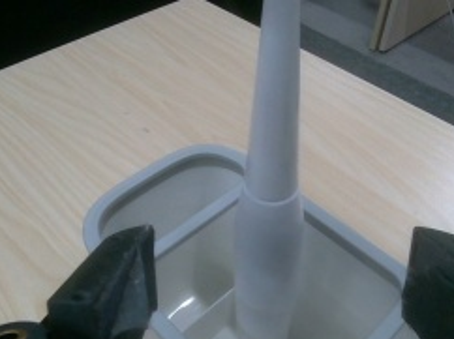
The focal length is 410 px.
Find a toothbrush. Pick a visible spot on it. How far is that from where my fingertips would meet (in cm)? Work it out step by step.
Where the fingertips would meet: at (275, 248), depth ≈ 11.2 cm
Toothbrush: at (269, 220), depth ≈ 11.9 cm
Forward = object depth - fingertip depth = 11.9 - 11.2 = 0.7 cm
Right of the fingertips ≈ -0.1 cm
Down from the fingertips ≈ -0.8 cm
Straight-line distance = √(forward² + right² + down²) = √(0.7² + (-0.1)² + (-0.8)²) = 1.1 cm
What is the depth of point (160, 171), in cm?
17.6
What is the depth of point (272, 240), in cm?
12.4
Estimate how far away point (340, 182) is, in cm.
32.0
